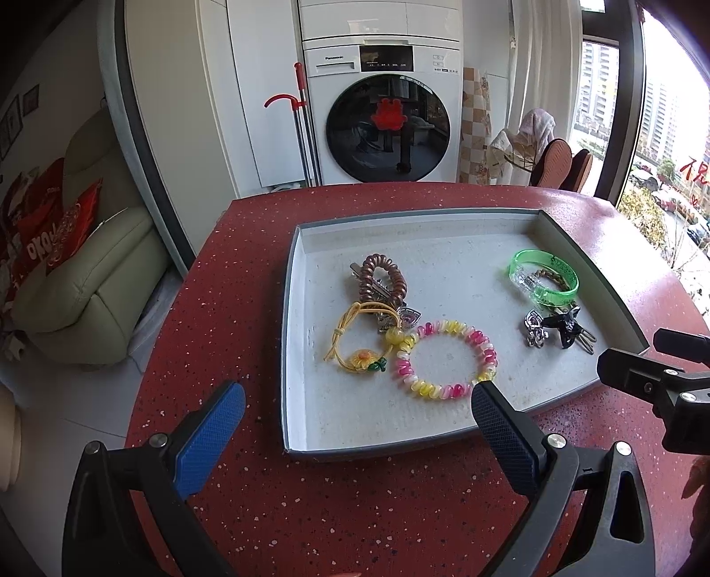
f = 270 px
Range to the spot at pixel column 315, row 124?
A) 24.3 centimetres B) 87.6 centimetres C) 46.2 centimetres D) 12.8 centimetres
B
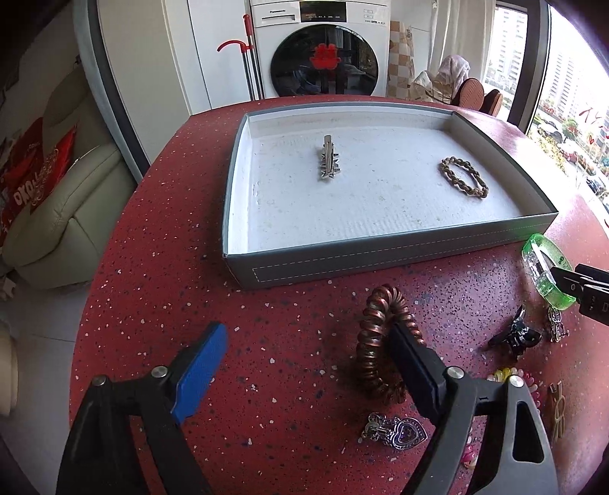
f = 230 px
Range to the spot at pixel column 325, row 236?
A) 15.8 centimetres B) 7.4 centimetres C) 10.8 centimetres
A
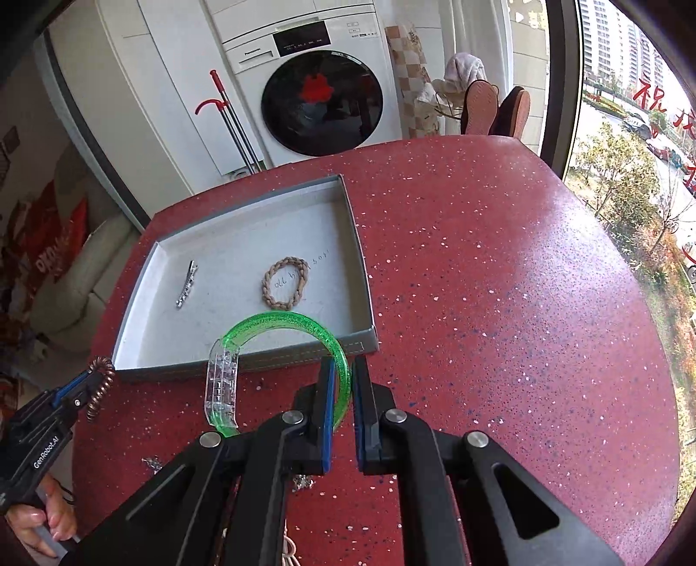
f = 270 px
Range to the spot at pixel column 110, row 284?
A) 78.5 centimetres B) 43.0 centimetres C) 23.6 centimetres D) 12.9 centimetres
A
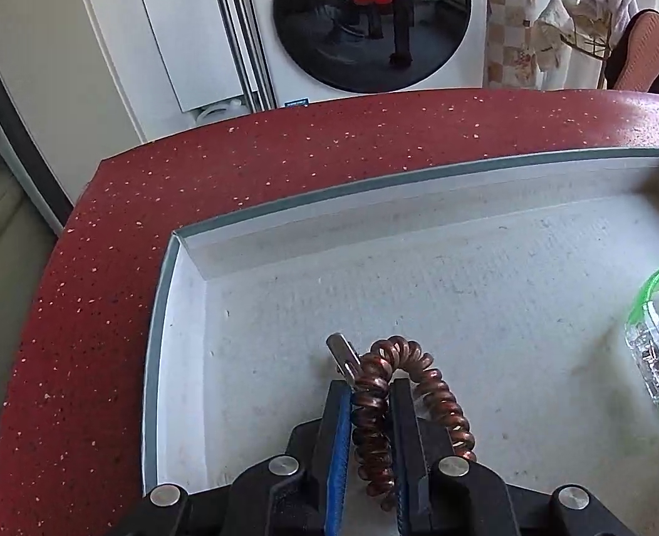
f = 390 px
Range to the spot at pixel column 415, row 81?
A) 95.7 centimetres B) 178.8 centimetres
A
